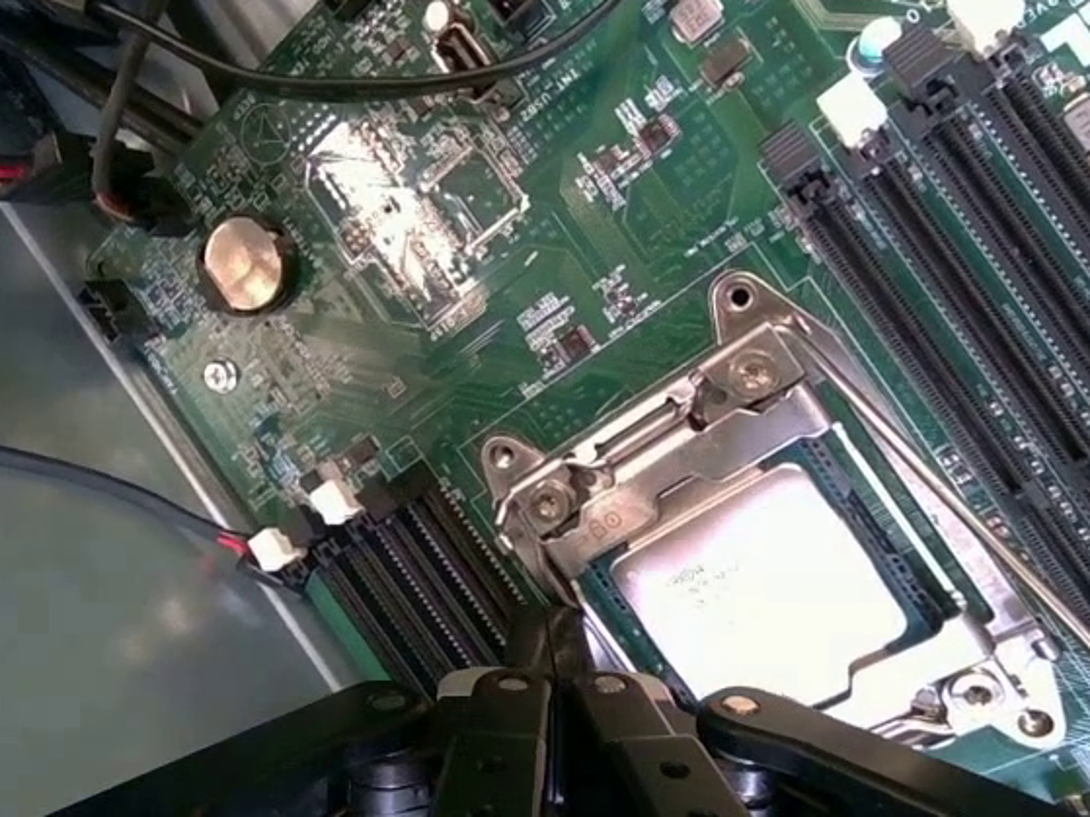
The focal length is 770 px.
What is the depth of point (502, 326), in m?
0.15
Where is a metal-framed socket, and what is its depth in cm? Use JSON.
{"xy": [640, 466], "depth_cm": 14.5}
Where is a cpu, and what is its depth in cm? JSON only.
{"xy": [775, 603], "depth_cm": 14.2}
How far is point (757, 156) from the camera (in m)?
0.13
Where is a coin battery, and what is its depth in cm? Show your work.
Position in the image: (244, 266)
Edges: (222, 221), (275, 303)
Span in pixels = √((275 − 222)² + (303 − 221)²) = 98 px
Physical span ≈ 2.1 cm
Distance = focal length × physical span ÷ span in pixels = 770 × 2.1 ÷ 98 = 16.5 cm
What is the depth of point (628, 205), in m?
0.14
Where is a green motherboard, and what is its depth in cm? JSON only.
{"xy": [449, 203], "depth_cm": 15.3}
